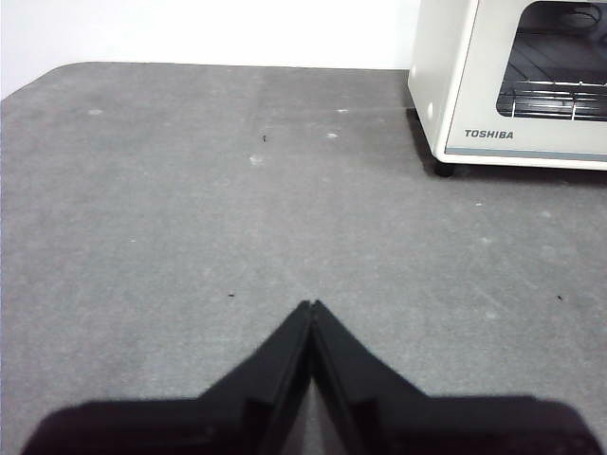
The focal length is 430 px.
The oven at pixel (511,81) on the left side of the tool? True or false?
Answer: False.
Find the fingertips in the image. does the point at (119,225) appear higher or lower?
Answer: Higher.
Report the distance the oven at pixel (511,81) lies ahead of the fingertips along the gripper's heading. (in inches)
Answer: Approx. 10.0 in.
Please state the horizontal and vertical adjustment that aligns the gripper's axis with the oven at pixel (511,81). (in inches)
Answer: 6.2 in to the right, then 2.4 in up.
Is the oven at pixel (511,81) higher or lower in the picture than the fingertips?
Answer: Higher.
